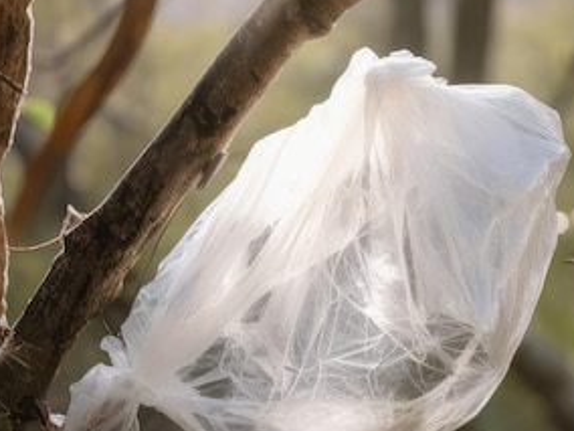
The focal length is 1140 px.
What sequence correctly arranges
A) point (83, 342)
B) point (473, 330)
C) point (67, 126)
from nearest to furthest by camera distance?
point (473, 330) < point (67, 126) < point (83, 342)

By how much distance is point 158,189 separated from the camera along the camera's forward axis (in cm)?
97

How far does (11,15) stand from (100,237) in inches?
8.5

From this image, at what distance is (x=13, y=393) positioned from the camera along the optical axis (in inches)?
38.6

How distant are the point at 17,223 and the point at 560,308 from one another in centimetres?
297

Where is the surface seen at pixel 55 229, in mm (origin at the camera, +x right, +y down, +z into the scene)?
(-812, 50, 4136)

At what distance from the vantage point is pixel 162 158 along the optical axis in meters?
0.97

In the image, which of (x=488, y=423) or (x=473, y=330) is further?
(x=488, y=423)

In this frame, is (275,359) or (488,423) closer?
(275,359)

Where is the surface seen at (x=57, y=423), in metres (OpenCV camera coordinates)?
(-0.20, 0.18, 1.03)

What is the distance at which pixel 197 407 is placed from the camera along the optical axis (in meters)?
0.99

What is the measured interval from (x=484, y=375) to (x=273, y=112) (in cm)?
306

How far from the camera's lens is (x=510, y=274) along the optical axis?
3.18ft

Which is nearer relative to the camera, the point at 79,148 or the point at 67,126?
the point at 67,126

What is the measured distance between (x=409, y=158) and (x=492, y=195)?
3.4 inches

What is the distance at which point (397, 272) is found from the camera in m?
0.99

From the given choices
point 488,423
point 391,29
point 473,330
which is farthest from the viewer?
point 488,423

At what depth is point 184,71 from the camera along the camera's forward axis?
4.57m

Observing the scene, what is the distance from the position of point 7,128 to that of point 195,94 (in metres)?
0.20

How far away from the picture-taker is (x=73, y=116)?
54.0 inches

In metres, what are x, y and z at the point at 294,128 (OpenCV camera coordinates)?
(0.01, -0.08, 1.10)

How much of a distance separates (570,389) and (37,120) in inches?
86.5

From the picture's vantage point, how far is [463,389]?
3.20 ft
